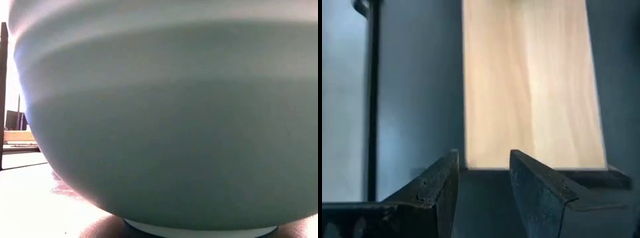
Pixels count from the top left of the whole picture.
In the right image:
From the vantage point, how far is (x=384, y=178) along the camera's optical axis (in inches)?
18.80

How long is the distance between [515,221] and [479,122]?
174mm

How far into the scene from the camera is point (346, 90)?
192.5 cm

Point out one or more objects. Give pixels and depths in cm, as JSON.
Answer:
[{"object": "shelf", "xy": [529, 78], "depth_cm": 34.0}]

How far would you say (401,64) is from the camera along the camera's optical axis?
50.8 centimetres

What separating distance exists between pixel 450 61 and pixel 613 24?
0.947ft

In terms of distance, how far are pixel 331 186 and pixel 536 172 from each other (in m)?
2.27

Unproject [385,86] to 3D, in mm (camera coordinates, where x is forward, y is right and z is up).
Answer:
(518, -239, 80)

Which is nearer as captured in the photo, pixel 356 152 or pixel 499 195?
pixel 499 195

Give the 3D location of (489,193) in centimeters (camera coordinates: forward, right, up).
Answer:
(37.8, 1.4, -13.3)

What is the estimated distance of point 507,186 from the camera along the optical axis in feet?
1.21

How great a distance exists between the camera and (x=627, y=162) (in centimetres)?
31.0

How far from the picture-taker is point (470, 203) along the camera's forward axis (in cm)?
38.9

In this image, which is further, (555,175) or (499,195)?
(499,195)

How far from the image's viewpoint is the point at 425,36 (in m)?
0.49

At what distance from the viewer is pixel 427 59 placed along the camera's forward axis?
47.6 cm

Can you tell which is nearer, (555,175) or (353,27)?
(555,175)

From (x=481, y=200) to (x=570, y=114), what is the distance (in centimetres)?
20.9
